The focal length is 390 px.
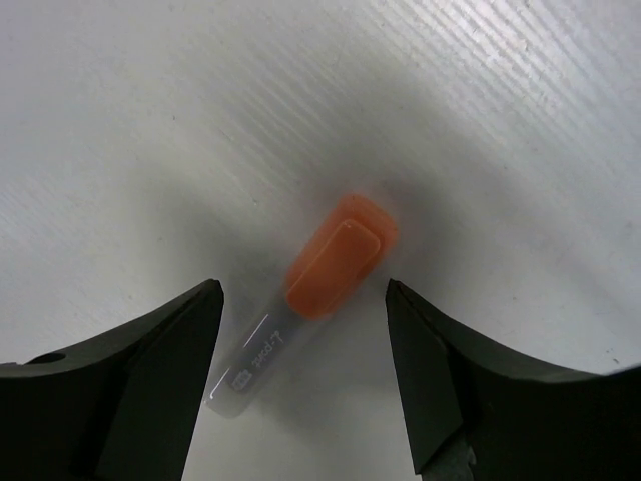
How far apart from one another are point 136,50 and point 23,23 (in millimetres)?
44

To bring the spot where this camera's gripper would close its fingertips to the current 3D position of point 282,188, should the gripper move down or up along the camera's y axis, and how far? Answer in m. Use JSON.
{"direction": "up", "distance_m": 0.038}

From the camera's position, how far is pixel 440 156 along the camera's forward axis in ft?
0.421

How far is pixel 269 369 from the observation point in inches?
6.40

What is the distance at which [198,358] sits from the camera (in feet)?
0.399

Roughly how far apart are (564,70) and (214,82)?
0.109 metres

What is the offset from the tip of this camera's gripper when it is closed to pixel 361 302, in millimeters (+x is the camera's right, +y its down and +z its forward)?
(22, 5, 5)

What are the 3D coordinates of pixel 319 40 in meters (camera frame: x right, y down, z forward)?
(0.000, -0.065, 0.122)

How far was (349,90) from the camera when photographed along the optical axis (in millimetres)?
126

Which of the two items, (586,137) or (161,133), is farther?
(161,133)

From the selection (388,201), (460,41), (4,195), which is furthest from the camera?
(4,195)

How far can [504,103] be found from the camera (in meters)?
0.119

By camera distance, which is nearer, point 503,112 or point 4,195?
point 503,112

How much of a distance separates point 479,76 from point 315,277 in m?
0.081

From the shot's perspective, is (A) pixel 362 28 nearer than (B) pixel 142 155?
Yes

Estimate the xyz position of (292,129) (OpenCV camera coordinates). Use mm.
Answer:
(-10, -40, 135)

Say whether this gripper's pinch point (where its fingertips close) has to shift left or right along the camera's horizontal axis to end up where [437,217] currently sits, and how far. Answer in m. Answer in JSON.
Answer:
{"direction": "right", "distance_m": 0.047}

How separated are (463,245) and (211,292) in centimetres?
8.9

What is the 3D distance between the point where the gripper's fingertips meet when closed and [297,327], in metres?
0.014

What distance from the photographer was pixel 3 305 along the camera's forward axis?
0.640 ft

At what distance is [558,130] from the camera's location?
119 millimetres

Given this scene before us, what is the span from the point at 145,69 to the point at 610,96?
0.149 m

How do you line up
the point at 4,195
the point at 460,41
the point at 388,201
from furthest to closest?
the point at 4,195, the point at 388,201, the point at 460,41

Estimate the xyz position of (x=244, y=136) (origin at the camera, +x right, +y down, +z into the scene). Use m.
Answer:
(-0.027, -0.039, 0.139)

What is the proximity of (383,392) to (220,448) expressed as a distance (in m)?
0.096

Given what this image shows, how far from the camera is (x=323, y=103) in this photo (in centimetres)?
12.9

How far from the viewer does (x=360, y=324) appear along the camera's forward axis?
0.158m
